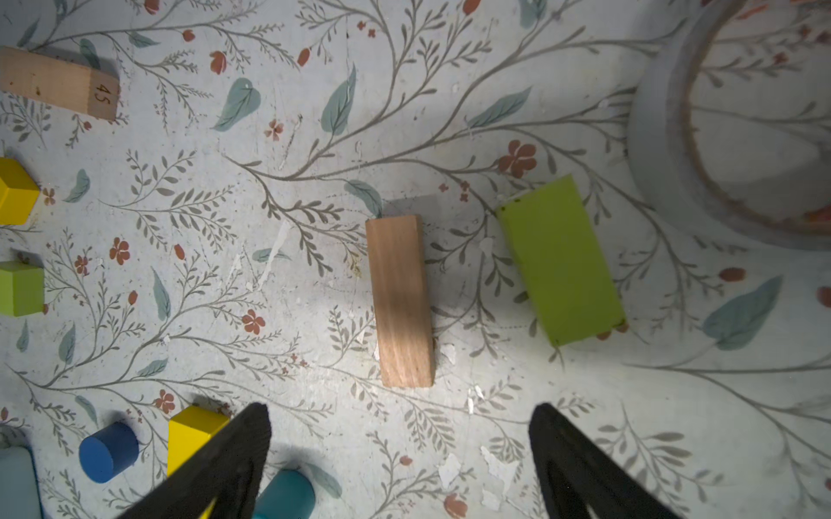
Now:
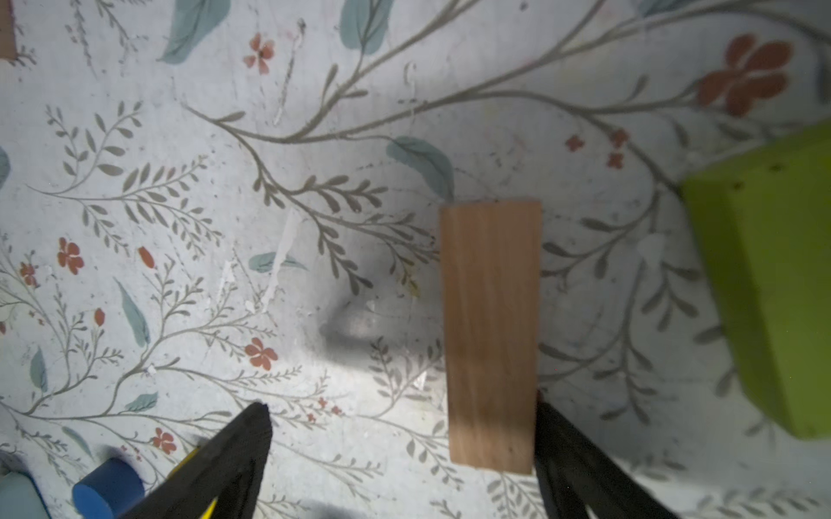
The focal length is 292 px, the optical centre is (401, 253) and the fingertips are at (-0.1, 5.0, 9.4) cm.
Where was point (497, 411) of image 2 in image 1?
[406, 342]
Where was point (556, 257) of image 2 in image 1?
[438, 251]
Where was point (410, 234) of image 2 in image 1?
[356, 237]
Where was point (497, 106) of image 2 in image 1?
[403, 166]
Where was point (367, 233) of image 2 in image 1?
[330, 236]
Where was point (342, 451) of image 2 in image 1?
[305, 397]
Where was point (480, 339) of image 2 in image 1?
[393, 296]
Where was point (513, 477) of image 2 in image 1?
[420, 404]
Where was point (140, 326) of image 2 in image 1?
[164, 304]
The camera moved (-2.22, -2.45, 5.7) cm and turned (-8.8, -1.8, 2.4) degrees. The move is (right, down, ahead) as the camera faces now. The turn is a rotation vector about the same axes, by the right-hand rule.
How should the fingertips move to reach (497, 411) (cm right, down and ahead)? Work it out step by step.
Match in image 1: (406, 342)
Lens distortion: small
With the camera's turn undone = (406, 342) rotated by (8.8, 1.8, -2.4) degrees = (418, 294)
Disparity in y = 294 - 411 = -117 px
Pixels from centre = 294 - 253 = 41 px
Depth = (focal length * move down - pixels from centre * move ahead) / disparity = (292 * (-2.45) - 41 * 5.7) / (-117) = (-715.4 - 233.7) / (-117) = -949.1 / (-117) = 8.1 cm
Right of the camera: about 2.7 cm
Down from the camera: about 4.1 cm
Offset = (right, down, depth) - fingertips = (2.7, 4.1, 8.1) - (-0.1, 5.0, 9.4) = (2.8, -0.9, -1.3) cm
Is that point where the fingertips would close? maybe
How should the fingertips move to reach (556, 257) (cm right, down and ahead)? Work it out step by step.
Match in image 1: (438, 251)
Lens distortion: small
With the camera's turn undone = (438, 251) rotated by (8.8, 1.8, -2.4) degrees = (447, 204)
Disparity in x = 447 - 556 = -109 px
Pixels from centre = 447 - 401 = 46 px
Depth = (focal length * move right - pixels from centre * move ahead) / disparity = (292 * (-2.22) - 46 * 5.7) / (-109) = (-648.24 - 262.2) / (-109) = -910.44 / (-109) = 8.4 cm
Right of the camera = (x - centre x) * depth / focal length = (556 - 401) * 8.4 / 292 = 4.5 cm
Down from the camera = (y - centre y) * depth / focal length = (257 - 253) * 8.4 / 292 = 0.1 cm
Offset = (right, down, depth) - fingertips = (4.5, 0.1, 8.4) - (-0.1, 5.0, 9.4) = (4.6, -4.9, -1.0) cm
Is that point where the fingertips would close? no
